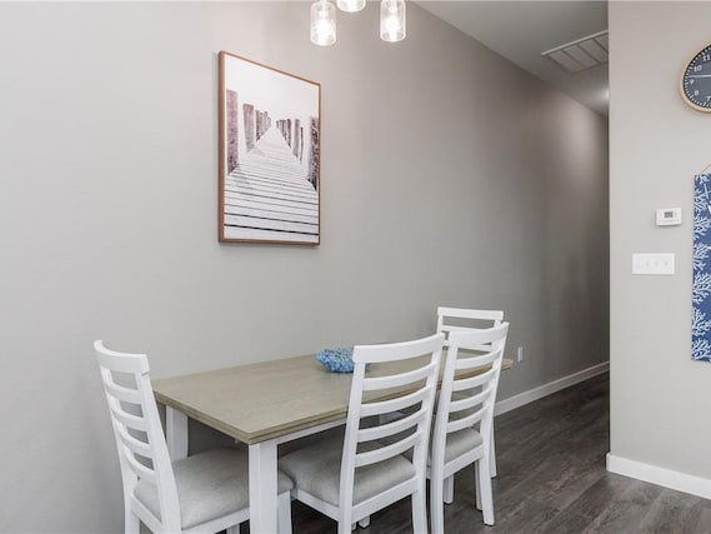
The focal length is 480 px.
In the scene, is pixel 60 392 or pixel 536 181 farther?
pixel 536 181

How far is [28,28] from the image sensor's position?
5.35 ft

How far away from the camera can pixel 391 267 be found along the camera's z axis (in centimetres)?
288

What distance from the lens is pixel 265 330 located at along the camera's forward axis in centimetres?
226

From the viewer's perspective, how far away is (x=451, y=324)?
3228 mm

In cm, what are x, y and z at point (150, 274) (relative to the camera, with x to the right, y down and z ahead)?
(-80, 3, 190)

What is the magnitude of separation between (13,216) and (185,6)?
1.07 metres

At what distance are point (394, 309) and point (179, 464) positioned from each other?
153cm

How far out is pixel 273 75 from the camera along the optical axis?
2.24 meters

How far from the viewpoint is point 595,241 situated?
491 cm

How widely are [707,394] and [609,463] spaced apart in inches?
25.5

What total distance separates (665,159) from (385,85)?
5.16 ft

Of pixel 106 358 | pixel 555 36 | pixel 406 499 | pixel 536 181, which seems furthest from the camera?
pixel 536 181

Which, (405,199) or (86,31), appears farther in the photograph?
(405,199)

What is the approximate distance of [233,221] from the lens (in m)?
2.11

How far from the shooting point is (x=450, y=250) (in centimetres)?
327

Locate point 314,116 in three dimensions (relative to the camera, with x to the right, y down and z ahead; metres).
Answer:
(-0.21, -0.75, 2.40)

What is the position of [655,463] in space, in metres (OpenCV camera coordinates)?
(1.59, 1.04, 2.48)

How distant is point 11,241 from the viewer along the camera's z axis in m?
1.59

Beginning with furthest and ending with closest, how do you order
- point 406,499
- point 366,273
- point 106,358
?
point 366,273 > point 406,499 > point 106,358

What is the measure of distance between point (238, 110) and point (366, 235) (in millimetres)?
983

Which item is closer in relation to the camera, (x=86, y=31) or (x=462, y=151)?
(x=86, y=31)

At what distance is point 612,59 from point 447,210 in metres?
1.28
